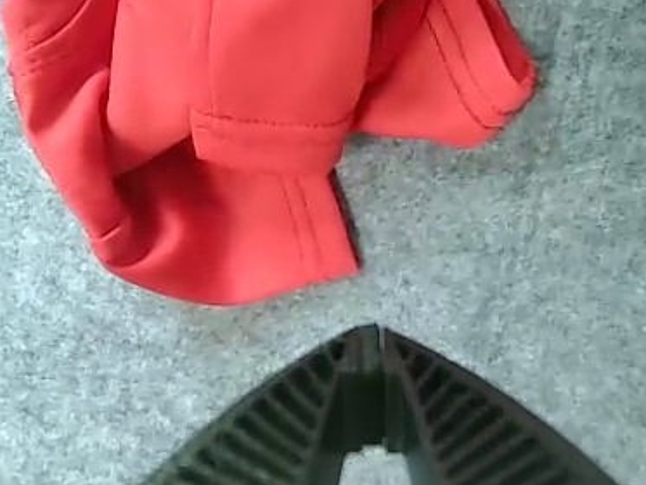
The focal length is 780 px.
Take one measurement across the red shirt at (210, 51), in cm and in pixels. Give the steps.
Real size ≈ 15.5 cm
Opposite edges: (7, 51), (527, 51)
Size in pixels = 527 - 7 = 520 px
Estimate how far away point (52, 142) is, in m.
0.231
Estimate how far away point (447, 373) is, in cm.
11.9
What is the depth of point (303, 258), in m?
0.267
